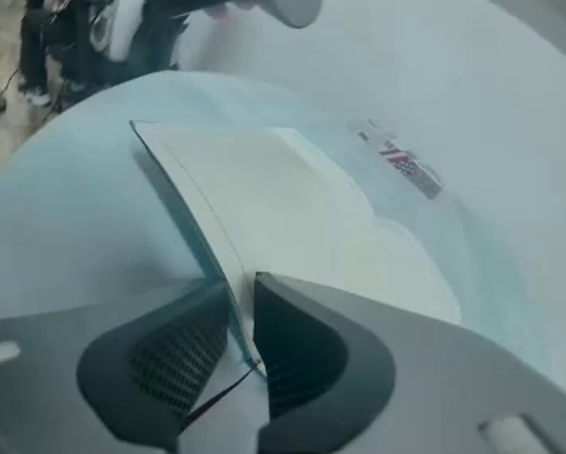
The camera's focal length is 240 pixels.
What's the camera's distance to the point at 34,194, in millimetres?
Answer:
102 millimetres
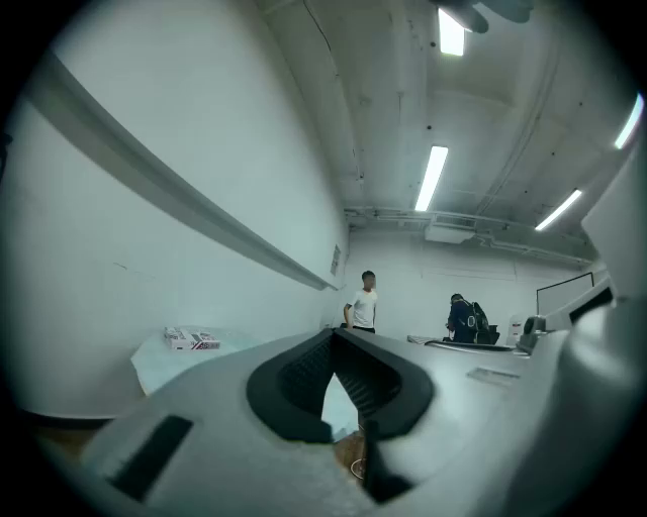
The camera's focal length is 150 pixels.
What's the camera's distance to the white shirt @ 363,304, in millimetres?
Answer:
2159 millimetres
